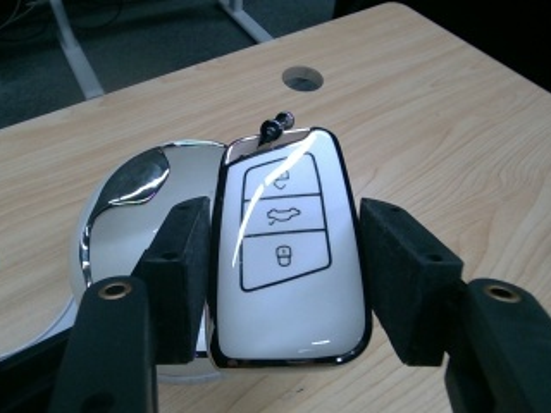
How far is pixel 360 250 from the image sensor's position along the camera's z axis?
0.098 m

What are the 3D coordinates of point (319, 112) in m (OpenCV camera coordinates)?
(0.047, -0.103, 0.416)

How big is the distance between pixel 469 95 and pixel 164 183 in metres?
0.411

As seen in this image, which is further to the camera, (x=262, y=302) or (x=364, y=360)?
(x=364, y=360)

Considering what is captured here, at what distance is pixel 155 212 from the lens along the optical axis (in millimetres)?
186

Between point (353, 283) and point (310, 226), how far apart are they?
0.062 ft

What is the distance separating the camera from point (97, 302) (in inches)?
2.49

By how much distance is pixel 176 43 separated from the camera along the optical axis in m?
1.562

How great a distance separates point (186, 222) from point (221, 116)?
327 mm

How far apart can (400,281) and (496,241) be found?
311 mm

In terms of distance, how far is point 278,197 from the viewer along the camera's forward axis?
11.1 centimetres

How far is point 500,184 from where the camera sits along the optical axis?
38.1 centimetres

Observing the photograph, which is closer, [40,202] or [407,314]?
[407,314]

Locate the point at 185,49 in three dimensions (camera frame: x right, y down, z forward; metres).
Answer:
(-0.383, -0.663, 1.547)

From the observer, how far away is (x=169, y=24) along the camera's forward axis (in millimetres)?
1641

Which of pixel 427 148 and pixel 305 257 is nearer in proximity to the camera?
pixel 305 257

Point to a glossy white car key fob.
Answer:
[283,284]

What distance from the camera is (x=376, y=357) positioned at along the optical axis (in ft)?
0.887
